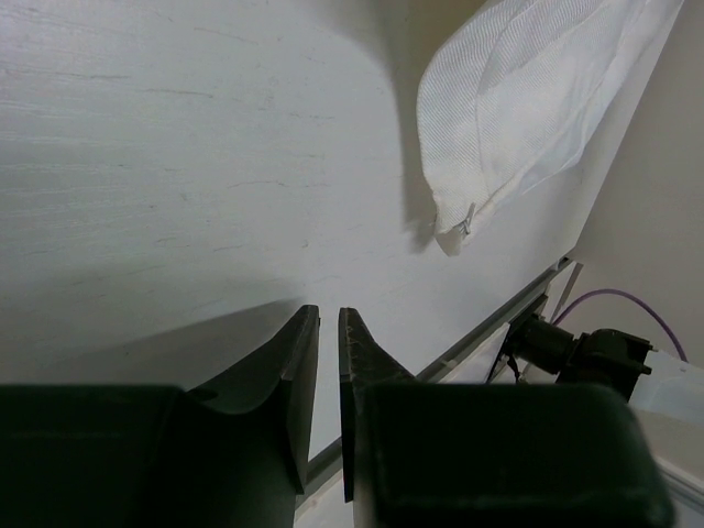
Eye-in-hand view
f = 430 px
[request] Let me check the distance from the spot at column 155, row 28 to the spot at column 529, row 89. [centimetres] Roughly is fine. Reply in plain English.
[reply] Measured in 3D, the distance from the spot at column 155, row 28 to the spot at column 529, row 89 is 17 centimetres.
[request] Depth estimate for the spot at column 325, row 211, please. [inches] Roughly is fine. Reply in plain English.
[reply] The camera is separated from the spot at column 325, row 211 by 6 inches.
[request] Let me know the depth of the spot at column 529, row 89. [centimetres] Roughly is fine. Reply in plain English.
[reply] The spot at column 529, row 89 sits 20 centimetres from the camera.
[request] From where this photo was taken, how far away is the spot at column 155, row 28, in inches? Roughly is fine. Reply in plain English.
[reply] The z-distance from the camera to the spot at column 155, row 28 is 3 inches.
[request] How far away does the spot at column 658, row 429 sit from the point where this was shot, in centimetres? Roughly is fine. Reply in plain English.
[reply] From where the picture was taken, the spot at column 658, row 429 is about 78 centimetres away.
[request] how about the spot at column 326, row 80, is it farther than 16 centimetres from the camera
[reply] no
